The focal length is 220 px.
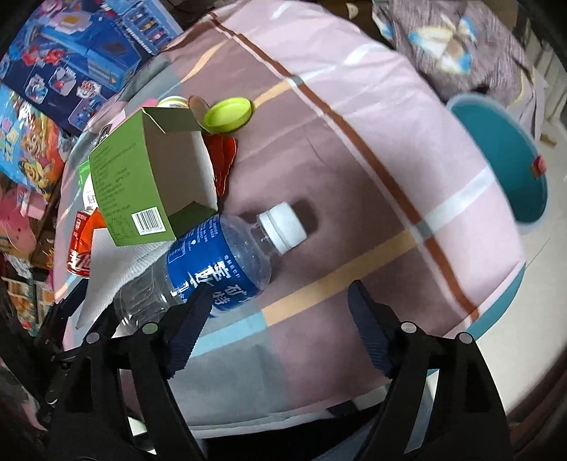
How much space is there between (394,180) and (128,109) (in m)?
0.531

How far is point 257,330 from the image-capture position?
0.523 ft

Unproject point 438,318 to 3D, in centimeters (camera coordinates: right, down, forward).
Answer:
(11.3, 6.4, 11.5)

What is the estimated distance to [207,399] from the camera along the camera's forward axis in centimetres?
14.7

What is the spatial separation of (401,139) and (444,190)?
0.057m

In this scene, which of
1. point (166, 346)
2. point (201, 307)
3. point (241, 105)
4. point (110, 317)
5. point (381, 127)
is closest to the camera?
point (166, 346)

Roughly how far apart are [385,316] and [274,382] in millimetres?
114

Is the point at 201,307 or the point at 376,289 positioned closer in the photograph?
the point at 201,307

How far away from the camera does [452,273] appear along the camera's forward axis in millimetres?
122

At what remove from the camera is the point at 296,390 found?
0.131 metres

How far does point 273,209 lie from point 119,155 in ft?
0.407

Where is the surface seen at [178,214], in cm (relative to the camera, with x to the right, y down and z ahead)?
(-7.0, -1.0, 13.9)

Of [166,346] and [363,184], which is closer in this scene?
[166,346]

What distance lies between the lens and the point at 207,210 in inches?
6.51

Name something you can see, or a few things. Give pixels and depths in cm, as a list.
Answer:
- lime-green lid (229,115): 22.0 cm
- red scrap (223,160): 20.0 cm

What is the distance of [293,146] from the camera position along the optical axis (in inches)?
7.46

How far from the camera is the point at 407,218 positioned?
0.145 m

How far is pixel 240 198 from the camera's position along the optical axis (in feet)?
0.636
